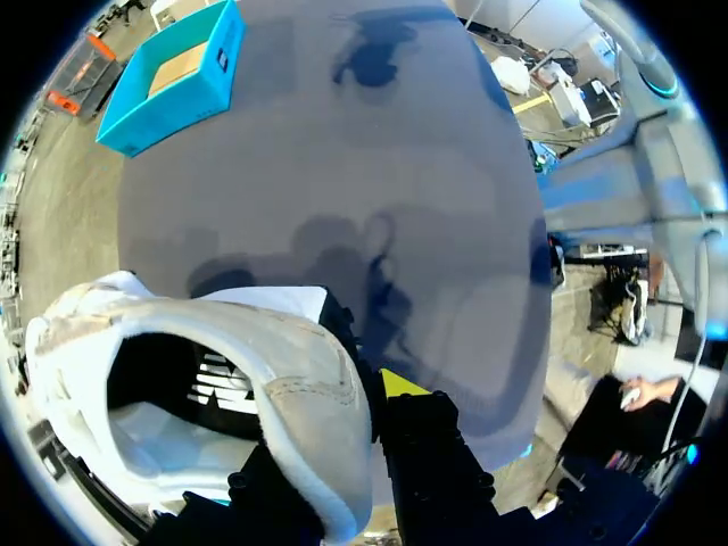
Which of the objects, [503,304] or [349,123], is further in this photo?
[503,304]

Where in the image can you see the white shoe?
(283, 352)

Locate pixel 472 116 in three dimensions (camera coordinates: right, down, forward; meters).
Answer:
(0.235, -0.345, 0.387)

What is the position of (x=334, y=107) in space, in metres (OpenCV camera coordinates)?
(-0.050, -0.319, 0.364)

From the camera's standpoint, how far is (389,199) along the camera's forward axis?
1.261 ft

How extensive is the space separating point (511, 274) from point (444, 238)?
0.550ft

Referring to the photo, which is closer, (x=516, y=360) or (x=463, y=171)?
(x=463, y=171)

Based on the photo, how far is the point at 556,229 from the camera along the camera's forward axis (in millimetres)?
664

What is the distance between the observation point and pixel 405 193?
0.386m

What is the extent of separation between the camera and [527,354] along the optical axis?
0.431 m

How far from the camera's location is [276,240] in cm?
37.2

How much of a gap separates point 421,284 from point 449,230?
0.109 meters

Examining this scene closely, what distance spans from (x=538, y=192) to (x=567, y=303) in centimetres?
149.3

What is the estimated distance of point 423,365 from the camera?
40.8 centimetres

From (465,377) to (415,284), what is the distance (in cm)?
21.9

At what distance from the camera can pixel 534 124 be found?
119.3cm

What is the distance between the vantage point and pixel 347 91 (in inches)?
14.30
